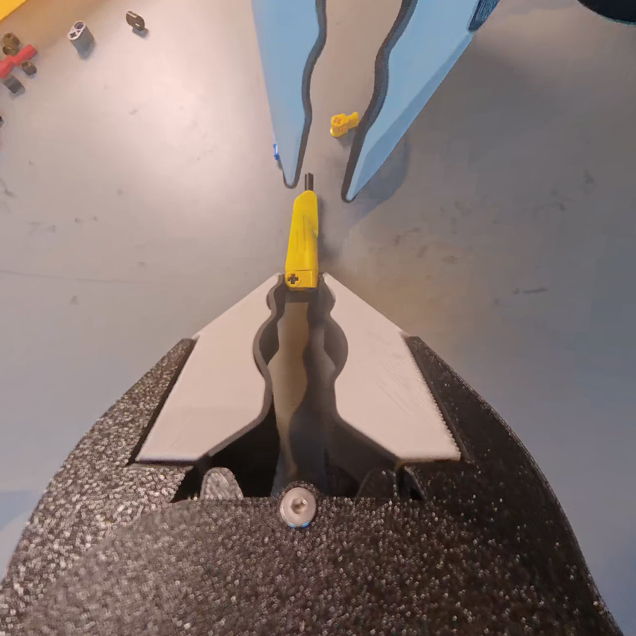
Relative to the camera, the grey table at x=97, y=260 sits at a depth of 16 cm.
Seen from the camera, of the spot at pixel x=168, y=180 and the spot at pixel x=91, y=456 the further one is the spot at pixel x=168, y=180.
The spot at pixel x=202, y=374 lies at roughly 8 cm from the camera.
